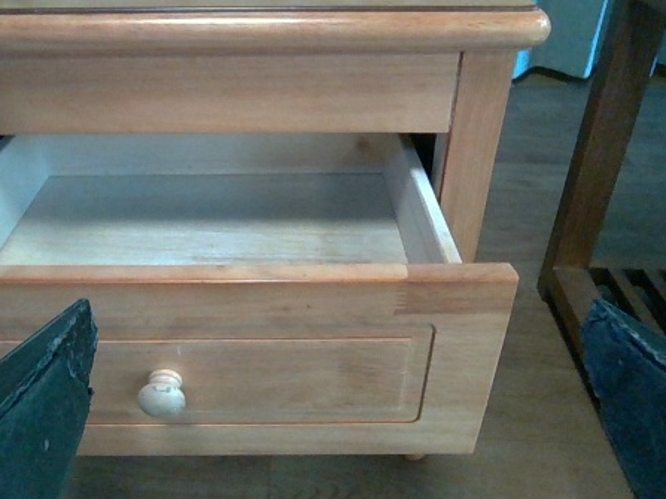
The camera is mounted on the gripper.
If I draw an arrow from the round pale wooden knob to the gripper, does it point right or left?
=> Right.
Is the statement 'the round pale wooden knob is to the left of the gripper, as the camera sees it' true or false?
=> True.
